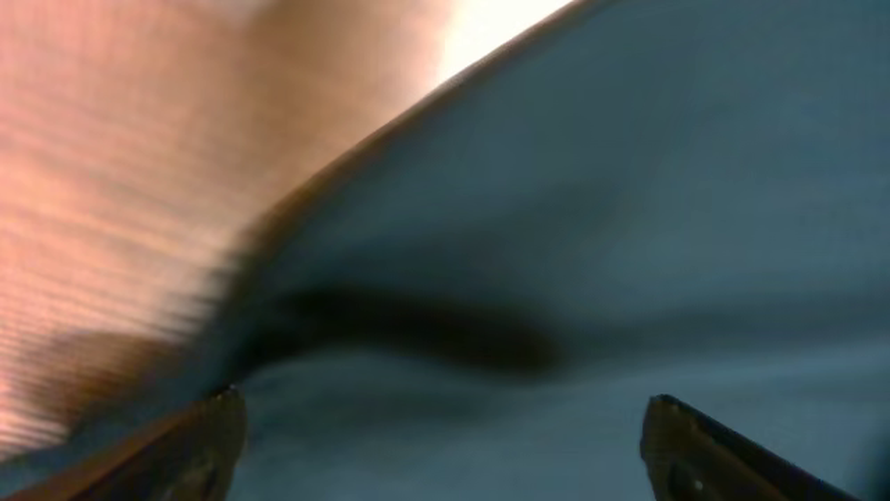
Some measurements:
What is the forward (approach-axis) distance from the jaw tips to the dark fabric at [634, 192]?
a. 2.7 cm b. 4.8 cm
b. 4.8 cm

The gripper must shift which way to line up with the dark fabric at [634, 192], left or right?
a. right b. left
a. right

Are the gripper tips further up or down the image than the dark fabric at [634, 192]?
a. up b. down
b. down

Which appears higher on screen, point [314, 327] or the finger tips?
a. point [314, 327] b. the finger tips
a. point [314, 327]

